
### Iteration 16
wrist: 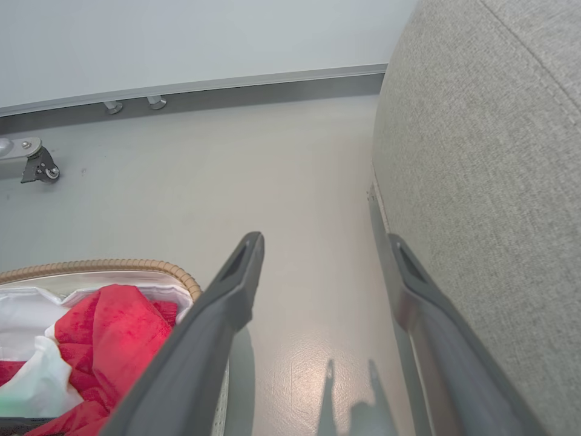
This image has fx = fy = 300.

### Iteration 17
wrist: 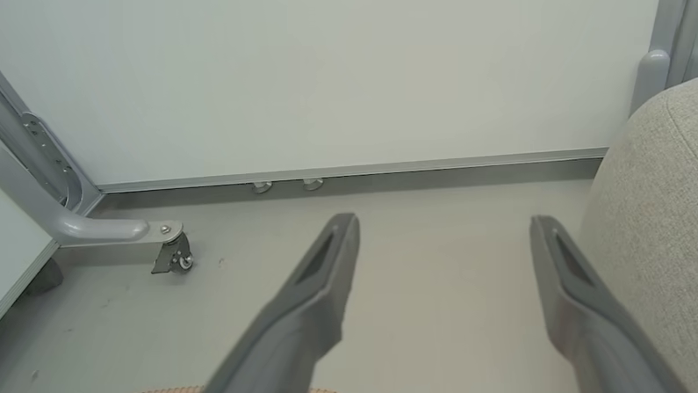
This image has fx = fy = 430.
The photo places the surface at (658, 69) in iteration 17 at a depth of 508 millimeters.
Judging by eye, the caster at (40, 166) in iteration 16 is 555 millimeters from the camera.
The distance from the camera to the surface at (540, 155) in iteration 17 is 650 millimeters.
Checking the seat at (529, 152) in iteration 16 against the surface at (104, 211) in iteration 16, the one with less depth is the seat at (529, 152) in iteration 16.
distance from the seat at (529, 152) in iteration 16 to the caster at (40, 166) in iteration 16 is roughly 711 millimeters
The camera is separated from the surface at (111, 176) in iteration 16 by 586 millimeters.
